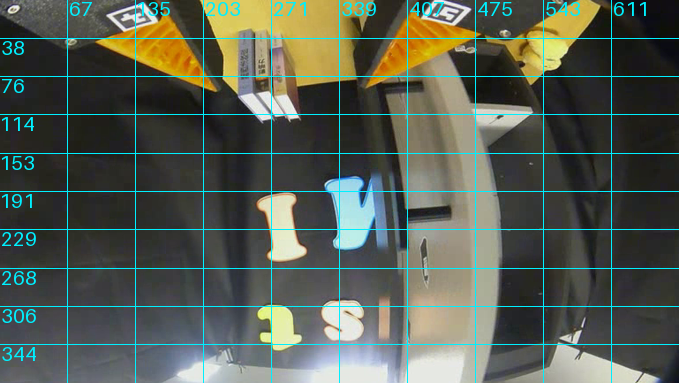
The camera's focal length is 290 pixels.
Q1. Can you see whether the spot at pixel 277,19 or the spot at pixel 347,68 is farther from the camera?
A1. the spot at pixel 347,68

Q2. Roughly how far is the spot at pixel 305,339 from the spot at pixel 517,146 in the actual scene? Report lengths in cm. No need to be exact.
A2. 122 cm

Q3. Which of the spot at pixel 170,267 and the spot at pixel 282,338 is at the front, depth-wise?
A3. the spot at pixel 170,267

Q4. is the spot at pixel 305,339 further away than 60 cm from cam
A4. yes

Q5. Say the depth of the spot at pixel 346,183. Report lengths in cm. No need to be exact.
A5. 118 cm

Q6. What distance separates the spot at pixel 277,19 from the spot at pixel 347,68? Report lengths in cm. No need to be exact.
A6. 31 cm

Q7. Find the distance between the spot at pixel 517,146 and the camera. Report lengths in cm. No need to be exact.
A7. 62 cm

